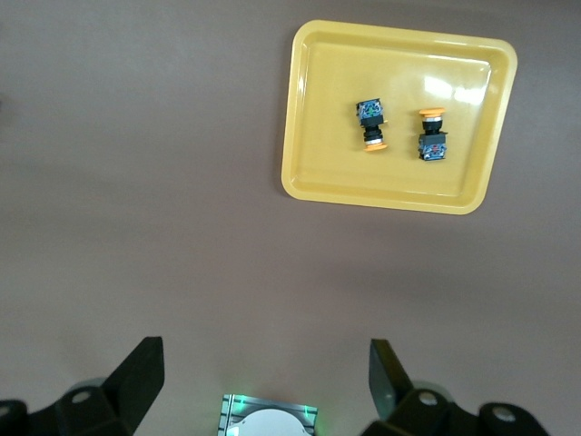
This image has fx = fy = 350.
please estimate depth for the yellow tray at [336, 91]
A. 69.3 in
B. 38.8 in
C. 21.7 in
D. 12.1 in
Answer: C.
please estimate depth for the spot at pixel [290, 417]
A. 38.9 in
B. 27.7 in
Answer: B.
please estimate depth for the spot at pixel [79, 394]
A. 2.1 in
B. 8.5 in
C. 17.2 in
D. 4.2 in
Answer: D.
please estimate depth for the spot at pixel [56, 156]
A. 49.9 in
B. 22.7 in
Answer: B.
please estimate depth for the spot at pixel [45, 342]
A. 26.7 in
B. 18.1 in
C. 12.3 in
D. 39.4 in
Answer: A.
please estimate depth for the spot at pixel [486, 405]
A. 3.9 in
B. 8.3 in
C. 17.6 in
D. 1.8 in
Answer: A.
